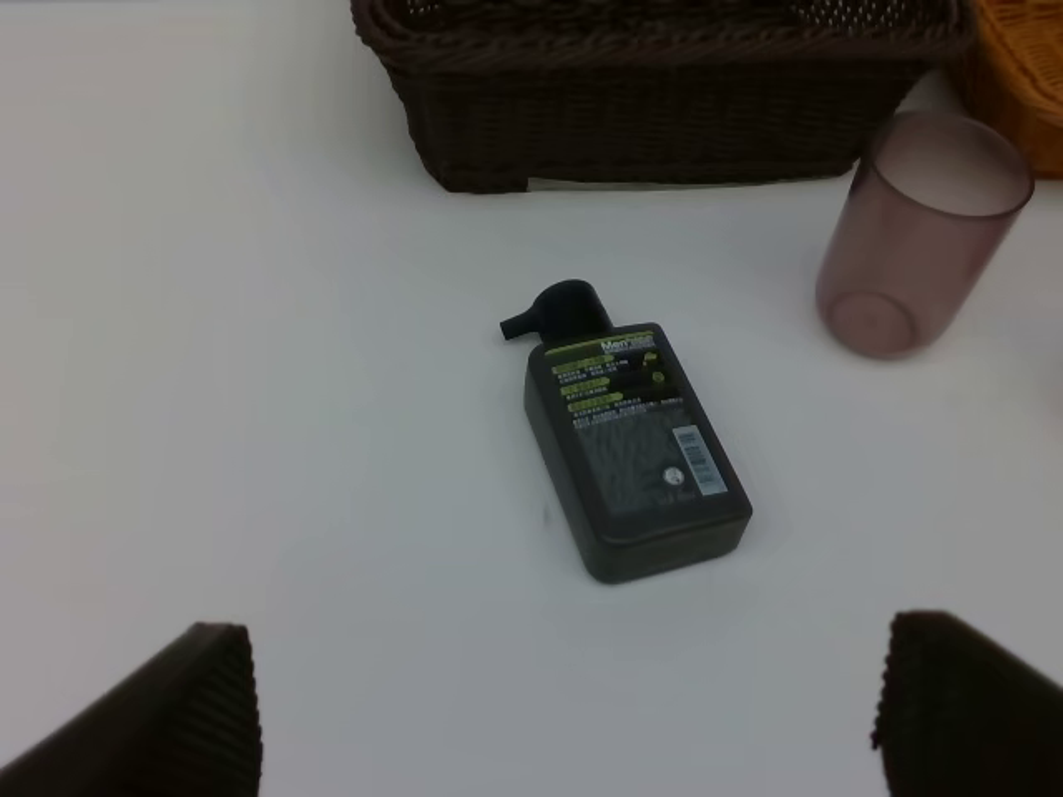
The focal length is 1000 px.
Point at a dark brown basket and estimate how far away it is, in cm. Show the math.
Pixel: (665, 100)
Edge pixels: (399, 97), (904, 97)
Span in the image = 904 − 399 = 505 px
Real span ≈ 24.5 cm
Distance = focal length × real span / span in the image = 1000 × 24.5 / 505 = 48.5 cm
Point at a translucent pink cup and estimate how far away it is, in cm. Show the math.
Pixel: (919, 233)
Edge pixels: (841, 343), (981, 123)
Span in the image = √((981 − 841)² + (343 − 123)²) = 261 px
Real span ≈ 11.2 cm
Distance = focal length × real span / span in the image = 1000 × 11.2 / 261 = 42.9 cm
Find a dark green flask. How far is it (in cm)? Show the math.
Pixel: (631, 435)
Edge pixels: (543, 458), (697, 396)
Span in the image = √((697 − 543)² + (458 − 396)²) = 166 px
Real span ≈ 6.8 cm
Distance = focal length × real span / span in the image = 1000 × 6.8 / 166 = 41.0 cm
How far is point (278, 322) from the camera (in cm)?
47.4
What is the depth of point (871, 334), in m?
0.468
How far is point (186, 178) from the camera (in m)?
0.531
